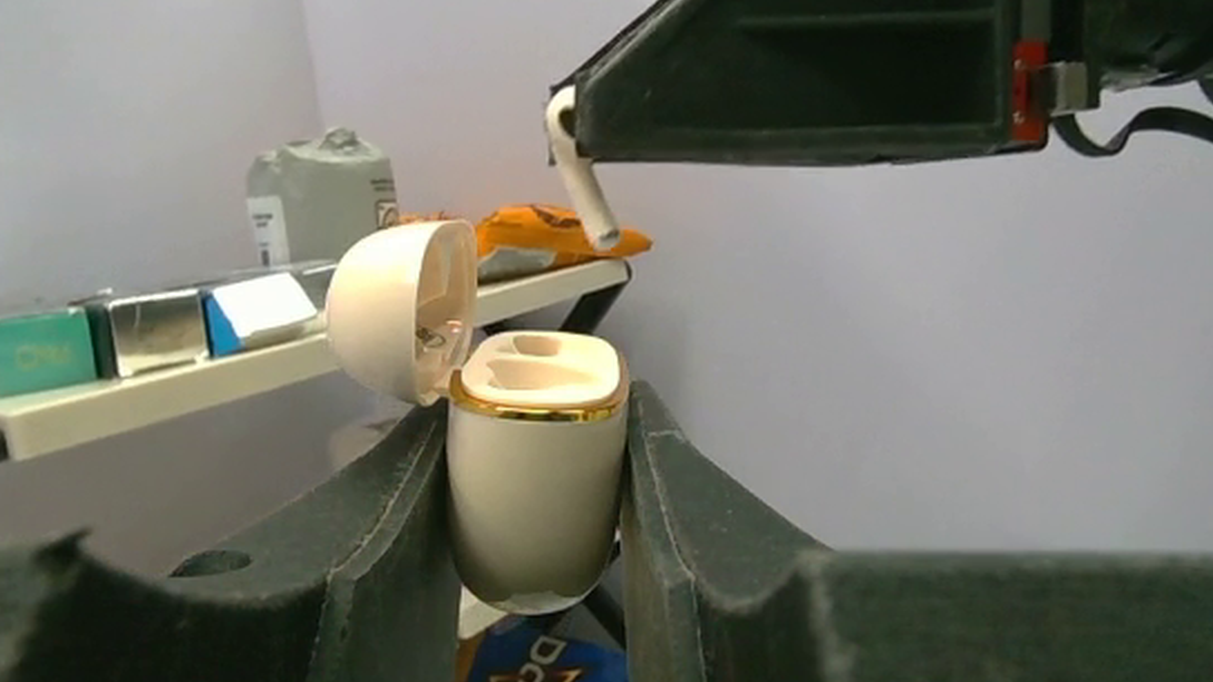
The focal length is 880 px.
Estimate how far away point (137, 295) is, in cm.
47.2
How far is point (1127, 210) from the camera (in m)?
0.625
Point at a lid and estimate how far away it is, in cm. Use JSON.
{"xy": [404, 284], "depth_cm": 11.0}
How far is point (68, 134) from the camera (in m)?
0.655
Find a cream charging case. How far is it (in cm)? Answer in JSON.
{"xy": [538, 395], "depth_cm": 10.8}
